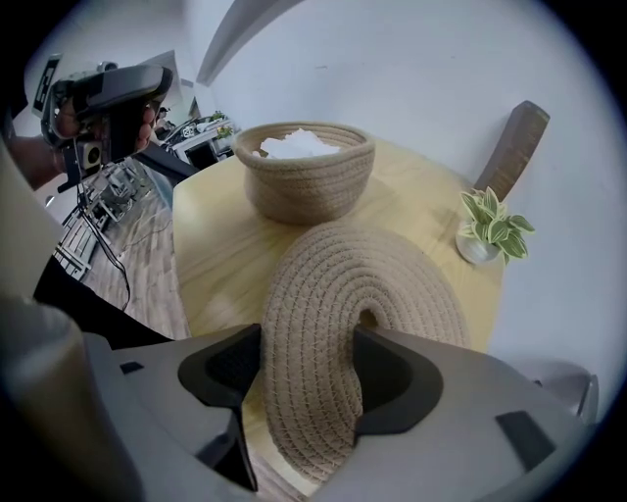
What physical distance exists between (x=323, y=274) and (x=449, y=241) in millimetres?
180

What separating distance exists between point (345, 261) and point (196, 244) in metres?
0.190

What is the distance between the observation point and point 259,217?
7.43 inches

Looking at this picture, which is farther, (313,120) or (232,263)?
(313,120)

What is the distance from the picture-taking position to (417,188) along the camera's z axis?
0.223 metres

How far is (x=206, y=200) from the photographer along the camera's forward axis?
0.230 m

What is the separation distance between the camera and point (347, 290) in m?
0.101

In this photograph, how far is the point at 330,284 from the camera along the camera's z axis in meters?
0.102

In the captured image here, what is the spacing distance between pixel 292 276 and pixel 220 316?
0.265ft

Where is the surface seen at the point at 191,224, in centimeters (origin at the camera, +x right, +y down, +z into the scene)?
(-19.0, -4.6, 19.6)

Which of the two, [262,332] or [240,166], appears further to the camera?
[240,166]

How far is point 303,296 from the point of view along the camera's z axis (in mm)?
100

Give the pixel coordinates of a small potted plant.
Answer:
[494, 230]

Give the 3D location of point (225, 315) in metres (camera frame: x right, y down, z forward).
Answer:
(-0.078, 0.056, 0.118)

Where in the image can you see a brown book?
[514, 147]

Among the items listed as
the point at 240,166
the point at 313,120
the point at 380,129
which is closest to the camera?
the point at 240,166

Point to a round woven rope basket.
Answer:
(304, 186)

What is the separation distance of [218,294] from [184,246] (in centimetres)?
10.6

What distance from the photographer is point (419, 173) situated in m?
0.260

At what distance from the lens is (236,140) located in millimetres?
160
